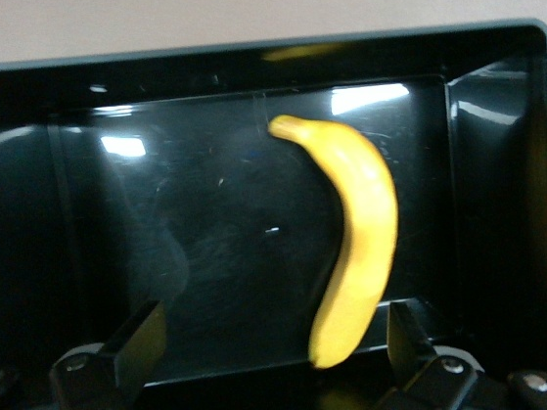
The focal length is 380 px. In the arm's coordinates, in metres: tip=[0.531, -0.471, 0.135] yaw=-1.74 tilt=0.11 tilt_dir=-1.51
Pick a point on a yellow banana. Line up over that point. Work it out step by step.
Yellow banana: pixel (350, 160)
Spot straight below the gripper: (270, 249)
Offset right in the picture ≈ 0.055 m
Offset up in the picture ≈ 0.068 m
Picture right, in the arm's axes = (cos(yaw), sin(yaw)) = (cos(-1.74), sin(-1.74)) = (-0.168, -0.986)
Picture up, in the arm's axes = (-sin(yaw), cos(yaw)) = (0.986, -0.168)
Move = offset right × picture right + offset up × picture up = 0.055 × (-0.168, -0.986) + 0.068 × (0.986, -0.168) = (0.058, -0.066) m
Target = tip + move = (0.531, -0.471) + (0.058, -0.066) = (0.589, -0.537) m
Length of the move = √(0.058² + (-0.066)²) = 0.088 m
Lined up to begin with (within 0.02 m)? 0.088 ≥ 0.02, so no
